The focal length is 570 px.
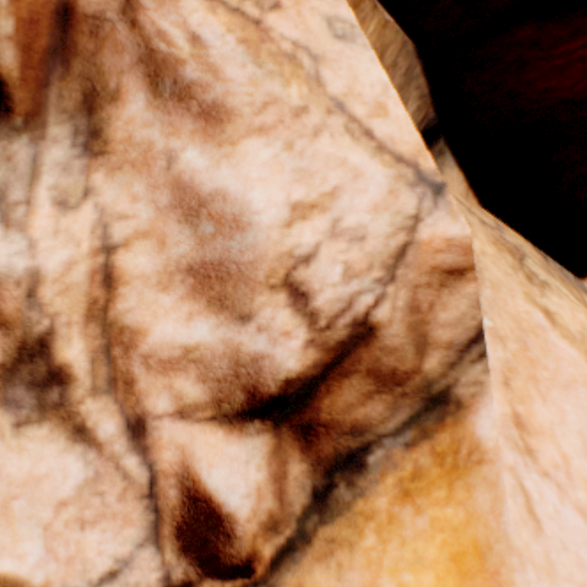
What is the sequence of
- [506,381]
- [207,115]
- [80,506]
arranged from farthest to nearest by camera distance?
[506,381], [80,506], [207,115]

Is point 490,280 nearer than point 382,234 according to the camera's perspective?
No

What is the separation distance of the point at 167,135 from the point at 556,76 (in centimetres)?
456

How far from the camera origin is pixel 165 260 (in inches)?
159

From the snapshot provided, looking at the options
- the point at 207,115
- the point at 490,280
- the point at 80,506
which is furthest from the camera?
the point at 490,280

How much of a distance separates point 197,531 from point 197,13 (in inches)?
158

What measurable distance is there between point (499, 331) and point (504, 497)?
167 centimetres

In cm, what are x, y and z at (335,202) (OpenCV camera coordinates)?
(29, -69, 421)

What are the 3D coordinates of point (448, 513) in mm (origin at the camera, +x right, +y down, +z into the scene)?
(1081, 1569, 4393)

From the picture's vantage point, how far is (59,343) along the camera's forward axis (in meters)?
4.01

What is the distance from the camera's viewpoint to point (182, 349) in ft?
13.6

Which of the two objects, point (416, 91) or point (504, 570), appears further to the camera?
point (416, 91)

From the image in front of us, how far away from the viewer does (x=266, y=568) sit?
174 inches

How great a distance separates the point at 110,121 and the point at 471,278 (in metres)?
2.89

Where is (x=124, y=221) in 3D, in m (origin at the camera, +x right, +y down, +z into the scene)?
(-1.24, -0.53, 3.96)

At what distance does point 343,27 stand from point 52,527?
4.62 meters

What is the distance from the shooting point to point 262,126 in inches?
159

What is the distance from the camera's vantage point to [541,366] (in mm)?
5519

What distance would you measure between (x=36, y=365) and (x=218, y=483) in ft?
5.36

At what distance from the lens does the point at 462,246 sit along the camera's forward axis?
4.41 m

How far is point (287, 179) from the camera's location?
412cm

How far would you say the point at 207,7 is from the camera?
168 inches

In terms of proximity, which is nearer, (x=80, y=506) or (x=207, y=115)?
(x=207, y=115)
